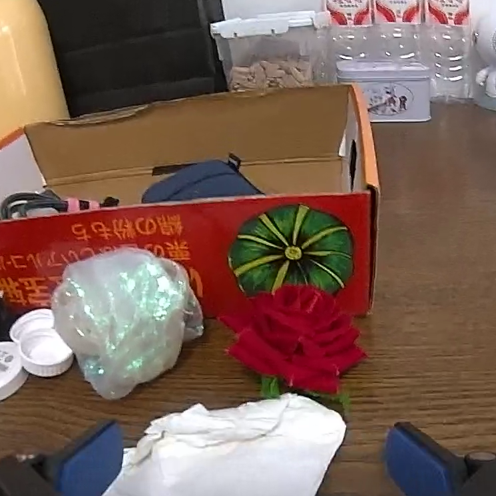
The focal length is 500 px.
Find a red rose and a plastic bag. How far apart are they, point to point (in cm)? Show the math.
Red rose: at (294, 334), depth ≈ 19.9 cm
Plastic bag: at (124, 307), depth ≈ 20.1 cm
Offset in the image plane ≈ 7.1 cm
Depth offset = 20.1 − 19.9 = 0.2 cm
Distance = √(offset in the image plane² + depth offset²) = √(7.1² + 0.2²) = 7.1 cm
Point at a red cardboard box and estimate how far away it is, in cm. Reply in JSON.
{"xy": [305, 144], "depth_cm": 42.3}
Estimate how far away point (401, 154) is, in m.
0.434
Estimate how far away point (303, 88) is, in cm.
39.0
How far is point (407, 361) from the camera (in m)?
0.223
